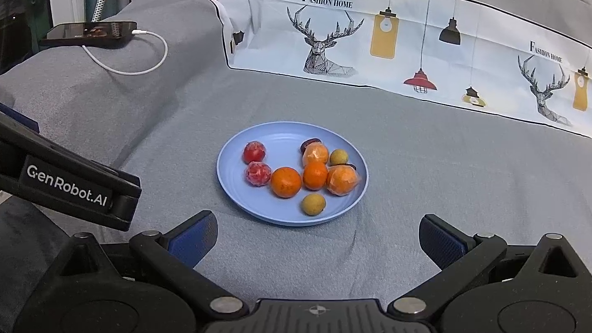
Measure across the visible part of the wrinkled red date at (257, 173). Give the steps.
Actual span ≈ 3.3 cm
Edges: (245, 173), (271, 173)
Apparent span = 271 - 245 = 26 px
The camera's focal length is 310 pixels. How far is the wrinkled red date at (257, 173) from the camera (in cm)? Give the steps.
Depth = focal length × actual span / apparent span = 310 × 3.3 / 26 = 39.3 cm
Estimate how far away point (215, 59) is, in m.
0.625
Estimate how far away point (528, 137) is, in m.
0.575
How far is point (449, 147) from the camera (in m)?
0.523
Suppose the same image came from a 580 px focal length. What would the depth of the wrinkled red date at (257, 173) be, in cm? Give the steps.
Depth = focal length × actual span / apparent span = 580 × 3.3 / 26 = 73.6 cm
